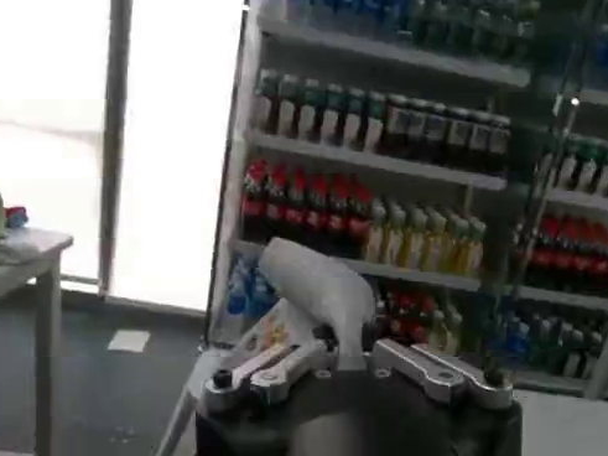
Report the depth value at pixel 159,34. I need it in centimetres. approximately 181.9 centimetres
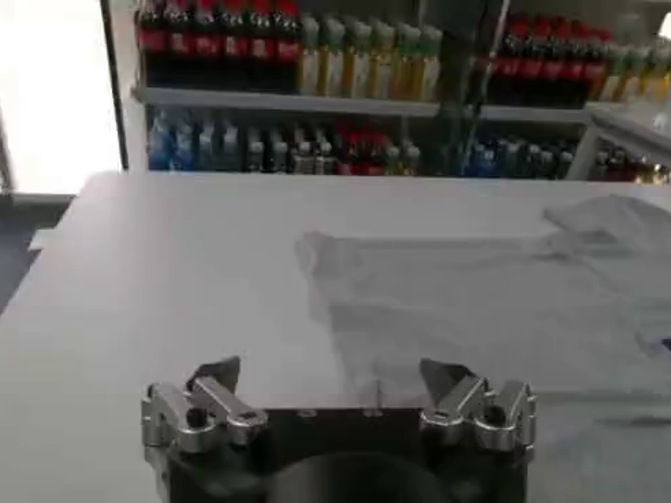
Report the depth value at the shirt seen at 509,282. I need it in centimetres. approximately 46.5 centimetres
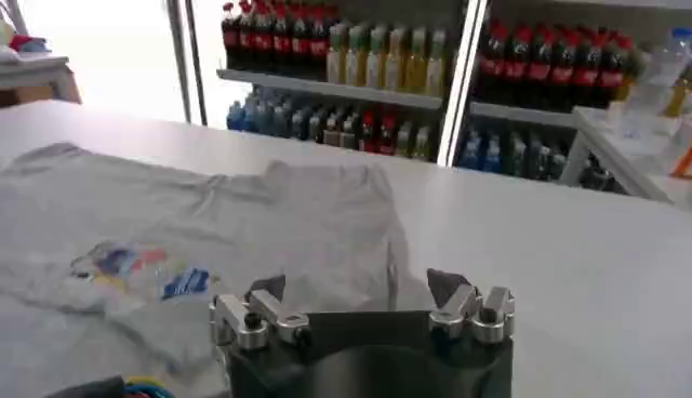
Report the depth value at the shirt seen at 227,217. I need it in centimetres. approximately 42.2 centimetres
